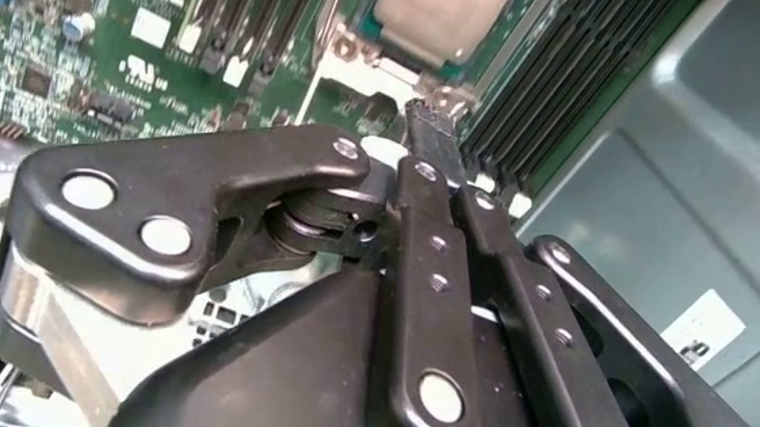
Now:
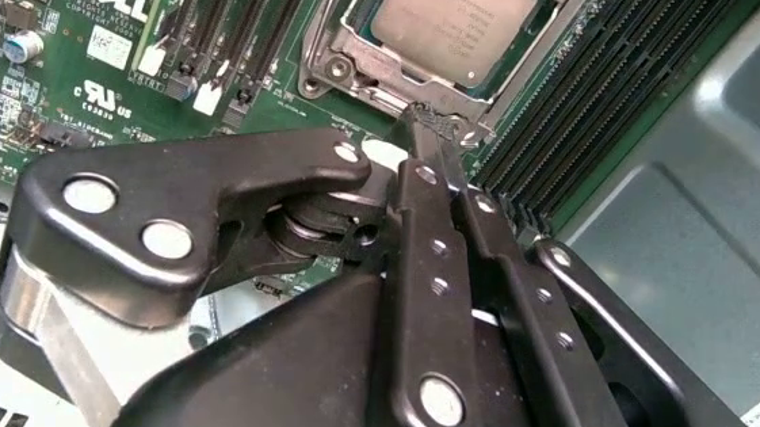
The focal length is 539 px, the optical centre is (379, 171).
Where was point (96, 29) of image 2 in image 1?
[140, 11]
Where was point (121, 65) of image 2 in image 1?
[160, 43]
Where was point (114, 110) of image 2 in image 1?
[153, 82]
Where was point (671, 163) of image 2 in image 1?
[631, 129]
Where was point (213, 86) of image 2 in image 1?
[240, 60]
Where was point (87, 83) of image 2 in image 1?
[131, 58]
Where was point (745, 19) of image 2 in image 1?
[695, 6]
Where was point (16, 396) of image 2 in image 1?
hidden
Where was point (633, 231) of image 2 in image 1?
[598, 188]
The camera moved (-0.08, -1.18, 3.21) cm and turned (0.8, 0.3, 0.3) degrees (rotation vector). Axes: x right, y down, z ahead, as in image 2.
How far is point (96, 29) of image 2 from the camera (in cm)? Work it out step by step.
Same point in image 1: (140, 11)
Lens distortion: small
Without the rotation = (140, 11) rotated by (-0.8, -0.3, -0.3) degrees = (137, 20)
Shift in x = 137 - 96 = 41 px
Pixels from centre = 137 - 379 = -242 px
Depth = (focal length * move right - pixels from centre * move ahead) / shift = (539 * (-0.08) - (-242) * 3.21) / 41 = (-43.12 - (-776.82)) / 41 = 733.7 / 41 = 17.9 cm
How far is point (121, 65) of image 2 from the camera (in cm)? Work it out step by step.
Same point in image 1: (160, 43)
Lens distortion: small
Without the rotation = (160, 43) rotated by (-0.8, -0.3, -0.3) degrees = (157, 52)
Shift in x = 157 - 121 = 36 px
Pixels from centre = 157 - 379 = -222 px
Depth = (focal length * move right - pixels from centre * move ahead) / shift = (539 * (-0.08) - (-222) * 3.21) / 36 = (-43.12 - (-712.62)) / 36 = 669.5 / 36 = 18.6 cm
